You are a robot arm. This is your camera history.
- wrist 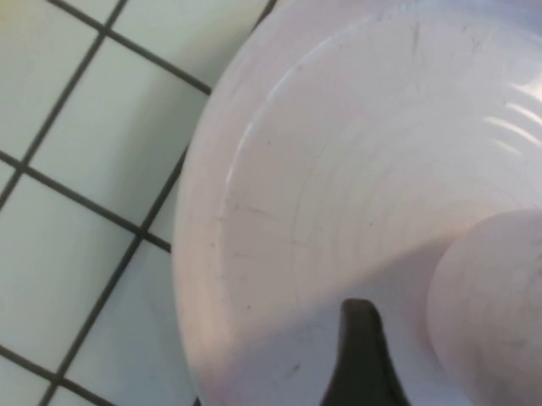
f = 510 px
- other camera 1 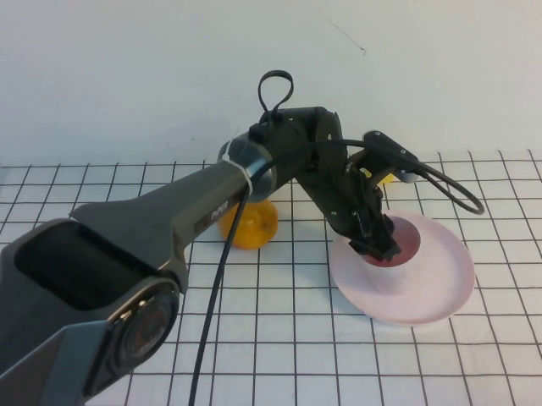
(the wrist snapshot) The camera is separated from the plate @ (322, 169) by 17.8 centimeters.
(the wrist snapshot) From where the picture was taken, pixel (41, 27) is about 19.6 centimeters away.
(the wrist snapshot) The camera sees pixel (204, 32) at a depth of 20.4 centimeters.
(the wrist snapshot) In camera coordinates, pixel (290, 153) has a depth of 17.7 centimeters.
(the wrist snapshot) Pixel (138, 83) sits 19.9 centimeters from the camera.
